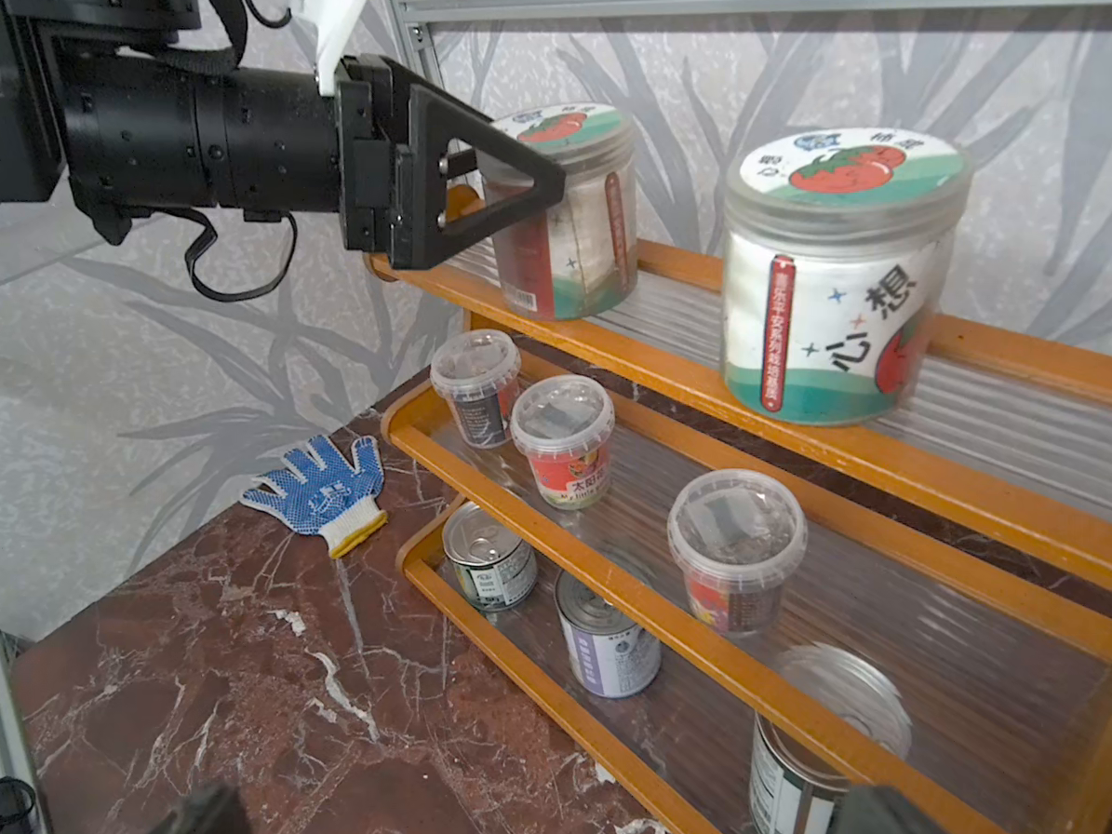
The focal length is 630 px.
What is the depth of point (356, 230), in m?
0.279
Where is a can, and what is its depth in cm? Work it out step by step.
Location: (489, 554)
Endpoints: (447, 521), (524, 598)
Apparent size = √((524 - 447)² + (598 - 521)²) = 109 px
Real size ≈ 9.3 cm
Distance from the camera = focal length × real size / apparent size = 630 × 9.3 / 109 = 53.8 cm
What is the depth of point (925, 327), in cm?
24.5
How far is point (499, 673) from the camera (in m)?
0.539
